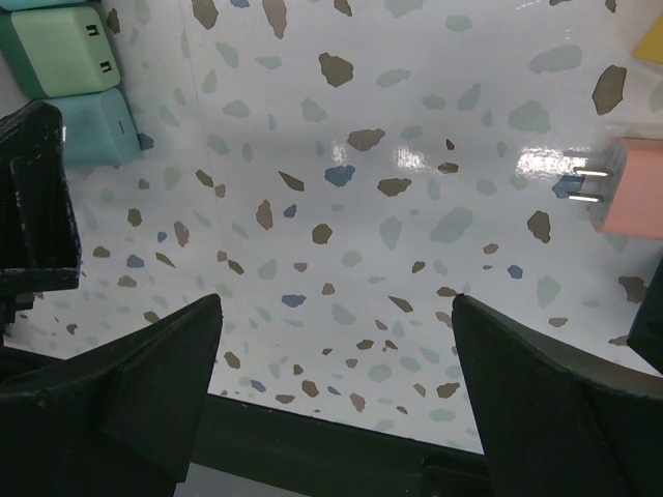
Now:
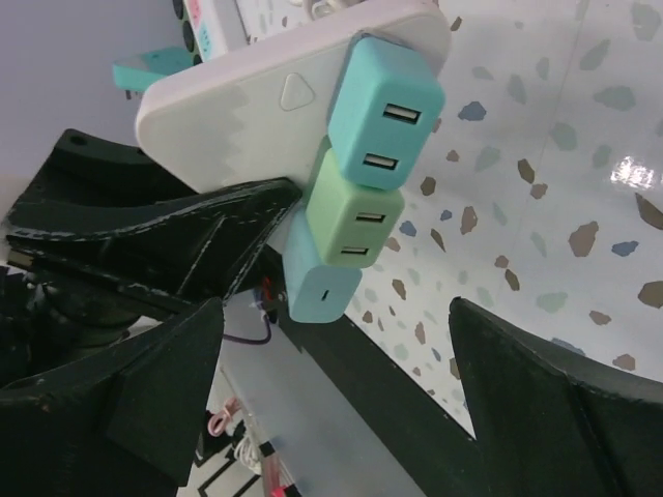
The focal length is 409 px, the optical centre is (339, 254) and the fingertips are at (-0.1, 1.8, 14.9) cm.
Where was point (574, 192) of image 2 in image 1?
[243, 183]
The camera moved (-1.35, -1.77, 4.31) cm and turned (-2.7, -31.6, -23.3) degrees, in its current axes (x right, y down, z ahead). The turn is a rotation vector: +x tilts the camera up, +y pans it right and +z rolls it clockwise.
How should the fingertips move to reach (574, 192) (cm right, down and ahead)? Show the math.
Match in image 1: (243, 183)
Lens distortion: small
Without the rotation = (243, 183) rotated by (2.7, 31.6, 23.3) degrees = (512, 173)
Disparity in x = 512 - 574 = -62 px
Pixels from centre = 512 - 339 = 173 px
Depth = (focal length × move right - pixels from centre × move ahead) / disparity = (409 × (-1.35) - 173 × 4.31) / (-62) = (-552.15 - 745.63) / (-62) = -1297.78 / (-62) = 20.9 cm
Right of the camera ≈ 12.1 cm
Down from the camera ≈ -3.3 cm
From the fingertips = (right, down, depth) - fingertips = (12.1, -3.3, 20.9) - (-0.1, 1.8, 14.9) = (12.2, -5.1, 6.0) cm
Between the fingers? no
